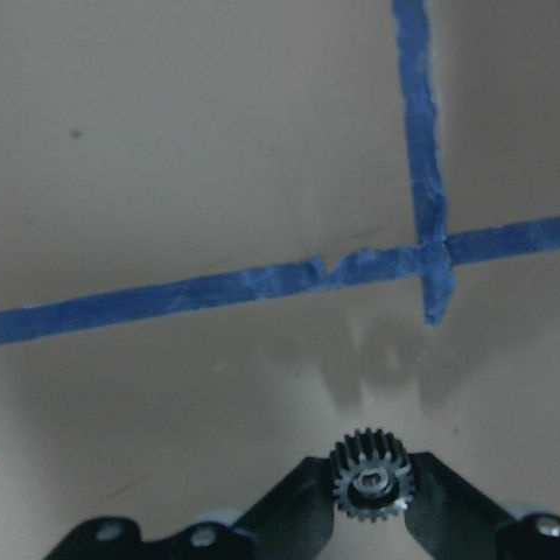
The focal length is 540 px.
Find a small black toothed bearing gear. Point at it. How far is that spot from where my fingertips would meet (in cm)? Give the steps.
Where the fingertips would meet: at (365, 475), depth: about 16.0 cm
Small black toothed bearing gear: at (371, 467), depth: about 14.0 cm
Ahead = object depth - fingertip depth = 14.0 - 16.0 = -2.0 cm
Right of the fingertips: about 0.0 cm
Down from the fingertips: about -1.0 cm
Distance = sqrt(ahead^2 + right^2 + down^2) = sqrt((-2.0)^2 + 0.0^2 + (-1.0)^2) = 2.2 cm
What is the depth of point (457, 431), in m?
0.191
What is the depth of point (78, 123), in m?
0.153
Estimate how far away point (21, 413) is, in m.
0.179
